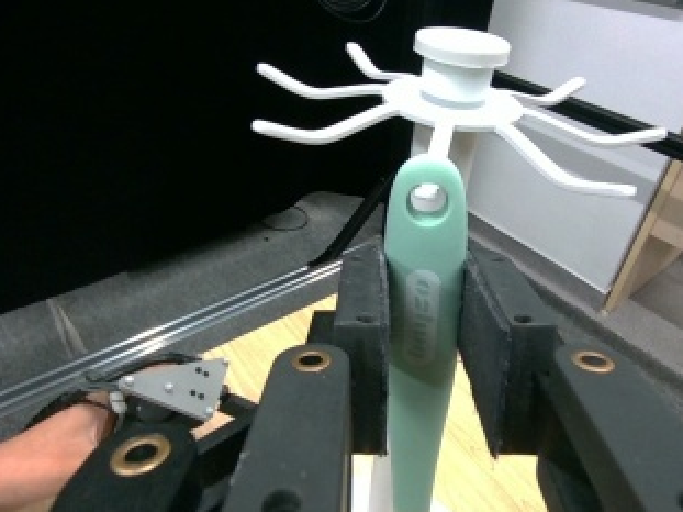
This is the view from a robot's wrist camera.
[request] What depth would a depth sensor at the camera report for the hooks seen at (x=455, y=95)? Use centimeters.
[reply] 11.9
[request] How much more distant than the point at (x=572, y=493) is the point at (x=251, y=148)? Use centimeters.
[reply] 147.6
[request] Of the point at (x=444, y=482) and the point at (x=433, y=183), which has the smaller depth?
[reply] point at (x=433, y=183)
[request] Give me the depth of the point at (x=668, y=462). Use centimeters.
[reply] 4.8
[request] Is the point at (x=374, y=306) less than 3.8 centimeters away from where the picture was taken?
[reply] nope
